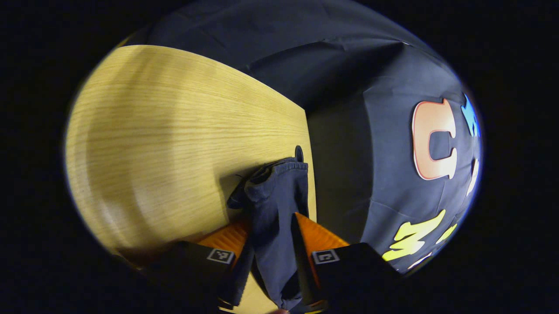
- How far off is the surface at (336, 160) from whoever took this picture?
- 15.4 inches.
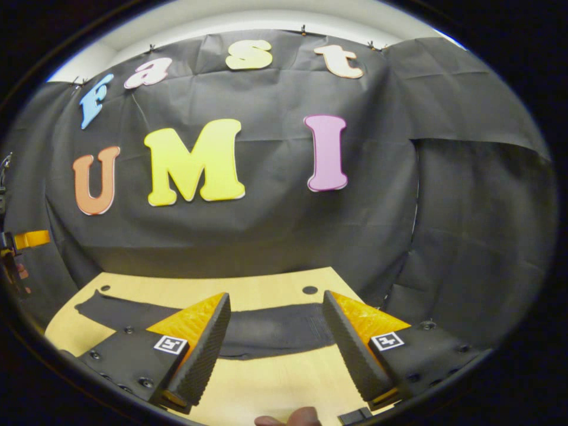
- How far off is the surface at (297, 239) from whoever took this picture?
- 26.5 inches.
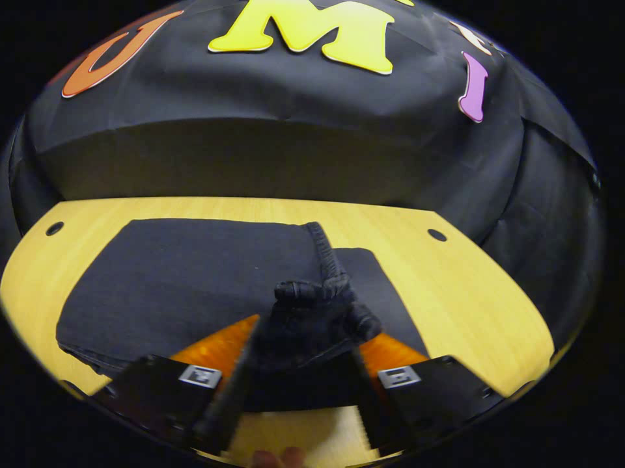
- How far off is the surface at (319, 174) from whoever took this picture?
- 16.1 inches.
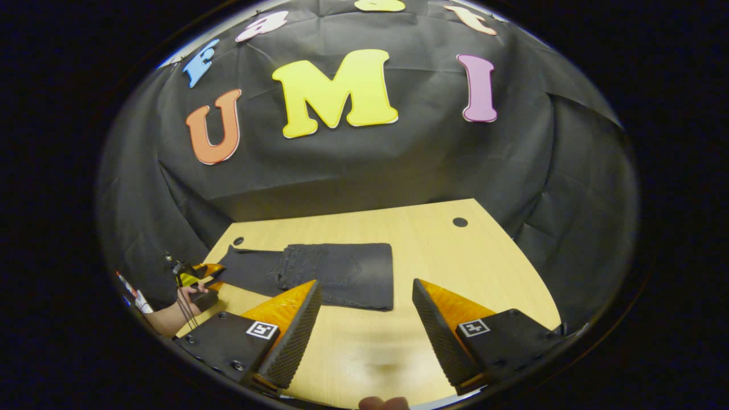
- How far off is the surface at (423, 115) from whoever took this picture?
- 17.6 inches.
